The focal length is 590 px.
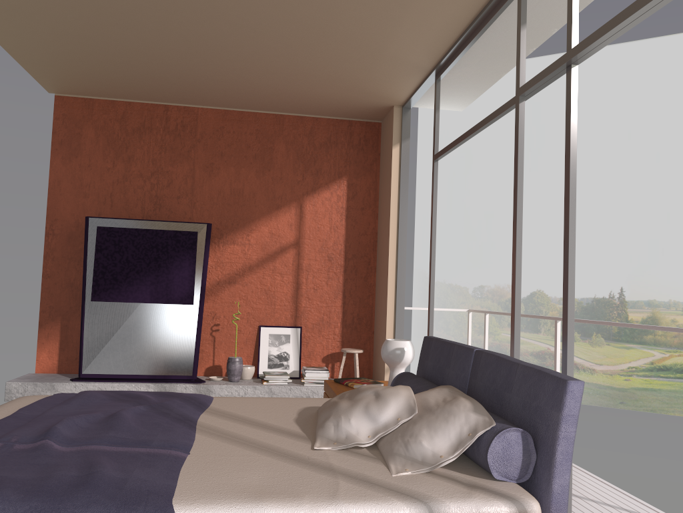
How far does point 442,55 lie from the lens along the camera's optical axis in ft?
15.8

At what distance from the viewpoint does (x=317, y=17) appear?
423cm

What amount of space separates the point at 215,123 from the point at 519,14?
12.5ft

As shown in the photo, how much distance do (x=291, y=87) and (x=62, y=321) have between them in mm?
3327

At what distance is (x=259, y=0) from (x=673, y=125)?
19.8 m

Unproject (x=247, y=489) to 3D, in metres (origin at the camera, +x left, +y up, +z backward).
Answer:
(0.30, -0.74, -1.87)

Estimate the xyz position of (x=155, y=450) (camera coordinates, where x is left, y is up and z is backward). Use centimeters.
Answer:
(69, -72, -220)

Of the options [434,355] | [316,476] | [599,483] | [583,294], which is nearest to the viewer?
[316,476]

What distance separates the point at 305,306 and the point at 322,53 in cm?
272

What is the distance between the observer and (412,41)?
4.56 metres

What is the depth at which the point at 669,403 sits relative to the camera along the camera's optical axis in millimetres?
19288

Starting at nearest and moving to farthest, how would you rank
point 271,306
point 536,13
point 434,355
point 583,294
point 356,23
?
point 434,355, point 536,13, point 356,23, point 271,306, point 583,294

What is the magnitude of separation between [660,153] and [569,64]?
64.7ft

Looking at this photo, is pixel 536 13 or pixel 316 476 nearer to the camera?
pixel 316 476

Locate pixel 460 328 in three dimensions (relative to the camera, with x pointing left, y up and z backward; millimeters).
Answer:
(-4644, -2823, -23072)

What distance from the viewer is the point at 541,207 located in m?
21.8

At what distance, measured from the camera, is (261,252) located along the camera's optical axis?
641cm

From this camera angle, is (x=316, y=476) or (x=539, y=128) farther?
(x=539, y=128)

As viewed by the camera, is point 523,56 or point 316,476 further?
point 523,56

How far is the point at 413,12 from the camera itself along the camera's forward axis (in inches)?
161

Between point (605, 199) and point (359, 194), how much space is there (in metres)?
16.8

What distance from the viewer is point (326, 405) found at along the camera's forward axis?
9.36 feet

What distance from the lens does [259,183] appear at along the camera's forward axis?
6.45 m
